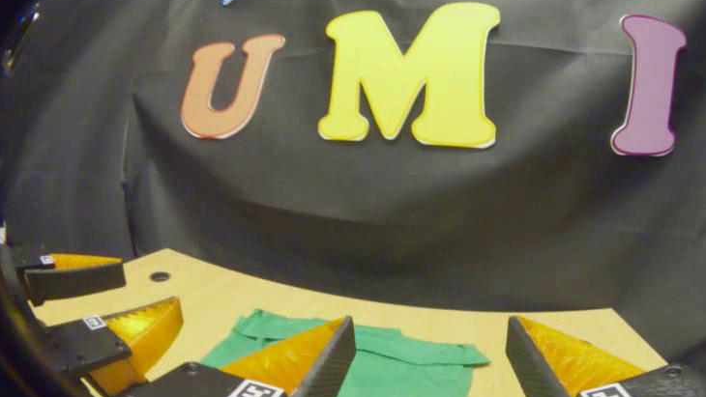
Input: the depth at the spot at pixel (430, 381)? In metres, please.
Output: ~0.348 metres
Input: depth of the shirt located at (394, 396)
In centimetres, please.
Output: ~32.4 centimetres
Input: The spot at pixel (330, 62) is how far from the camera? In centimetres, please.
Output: ~60.3 centimetres
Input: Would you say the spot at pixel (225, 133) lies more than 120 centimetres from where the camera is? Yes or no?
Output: no
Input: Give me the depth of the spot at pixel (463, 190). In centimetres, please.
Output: ~52.0 centimetres
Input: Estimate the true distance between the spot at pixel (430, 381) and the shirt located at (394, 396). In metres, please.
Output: ~0.061 metres
